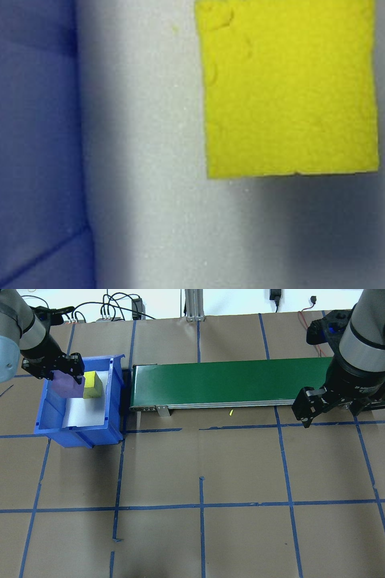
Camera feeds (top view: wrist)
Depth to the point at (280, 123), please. approx. 21.5cm
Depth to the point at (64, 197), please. approx. 26.3cm
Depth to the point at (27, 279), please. approx. 21.7cm
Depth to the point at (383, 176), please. approx. 27.3cm
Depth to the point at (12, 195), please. approx. 21.6cm
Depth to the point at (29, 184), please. approx. 23.0cm
